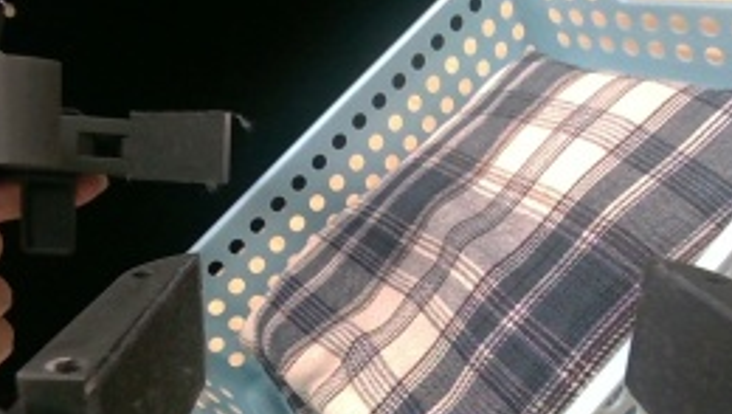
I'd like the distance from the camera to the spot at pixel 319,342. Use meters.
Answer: 0.248 meters
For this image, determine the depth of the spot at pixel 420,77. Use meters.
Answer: 0.332 meters
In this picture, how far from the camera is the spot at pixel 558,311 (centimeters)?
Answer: 20.2 centimeters
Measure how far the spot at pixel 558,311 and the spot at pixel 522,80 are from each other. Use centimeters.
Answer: 12.9 centimeters
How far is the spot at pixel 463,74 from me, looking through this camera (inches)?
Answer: 13.5 inches
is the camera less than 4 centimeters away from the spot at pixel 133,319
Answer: No
